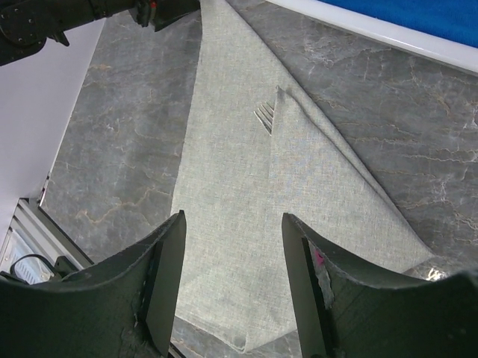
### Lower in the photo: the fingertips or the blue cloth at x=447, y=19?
the fingertips

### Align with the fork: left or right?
right

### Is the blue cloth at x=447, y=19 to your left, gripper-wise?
no

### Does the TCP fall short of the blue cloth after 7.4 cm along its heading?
yes

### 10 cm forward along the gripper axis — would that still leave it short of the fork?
yes

